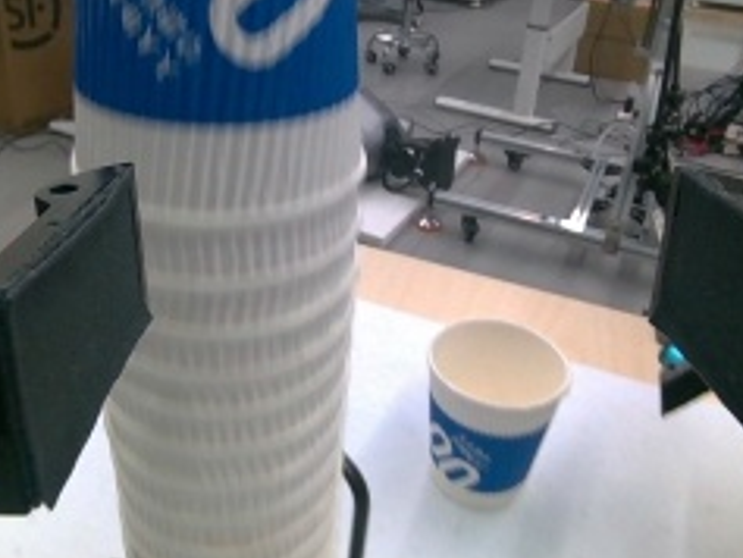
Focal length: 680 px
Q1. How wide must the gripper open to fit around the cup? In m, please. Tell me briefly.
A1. I'd say 0.07 meters.

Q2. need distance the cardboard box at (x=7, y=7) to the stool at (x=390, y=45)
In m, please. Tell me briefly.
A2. It's about 1.80 meters.

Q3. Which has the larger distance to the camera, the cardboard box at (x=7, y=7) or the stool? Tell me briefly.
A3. I'd go with the stool.

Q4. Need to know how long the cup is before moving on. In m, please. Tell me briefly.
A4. I'd guess 0.11 meters.

